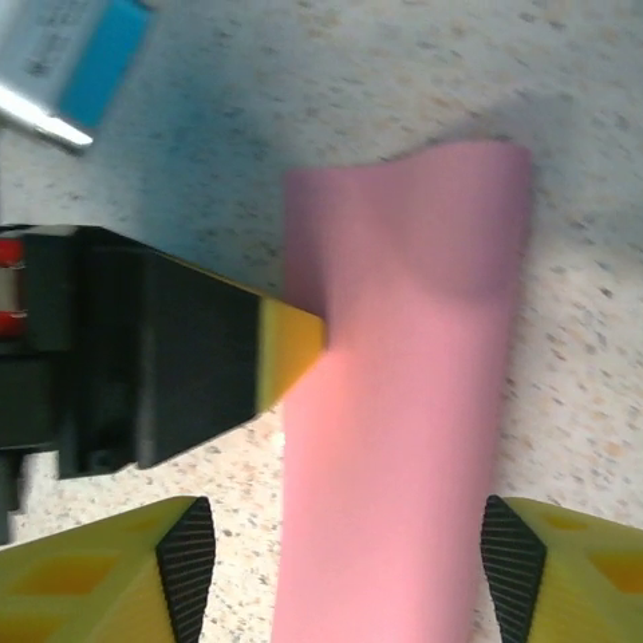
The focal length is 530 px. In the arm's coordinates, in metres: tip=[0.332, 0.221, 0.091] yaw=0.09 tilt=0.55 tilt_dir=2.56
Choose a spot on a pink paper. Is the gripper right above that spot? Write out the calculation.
Pink paper: pixel (402, 248)
Where the gripper would land: (461, 402)
Offset right in the image: about -0.020 m
Offset up in the image: about 0.049 m
Image right, in the arm's axes = (cos(yaw), sin(yaw)) = (cos(0.09), sin(0.09)) = (0.996, 0.090)
Image up, in the arm's axes = (-sin(yaw), cos(yaw)) = (-0.090, 0.996)
Move = offset right * image right + offset up * image up = -0.020 * (0.996, 0.090) + 0.049 * (-0.090, 0.996) = (-0.024, 0.047) m
New position = tip + move = (0.332, 0.221) + (-0.024, 0.047) = (0.308, 0.268) m
Distance to move = sqrt((-0.024)^2 + 0.047^2) = 0.053 m
Lined up (within 0.02 m)? 0.053 >= 0.02, so no
